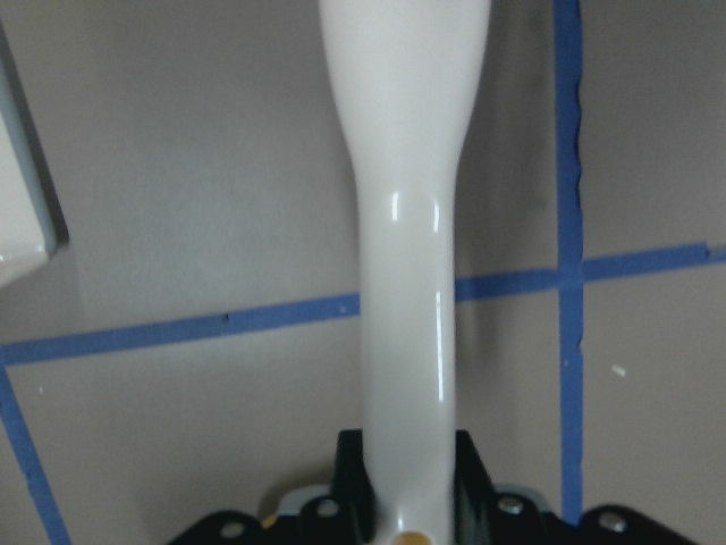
Prompt: How far does pixel 275,35 lie from the point of view of this shot? In millimeters, please.
Response: 174 millimeters

Prompt: Does the camera see pixel 471,65 from a shorter distance than pixel 67,349? (yes/no)
Response: yes

Prompt: Is it the case that pixel 72,511 is closer to the camera than pixel 410,332? (yes/no)
Response: no

Prompt: Which is the more faraway one, pixel 348,472 or pixel 543,246?
Response: pixel 543,246

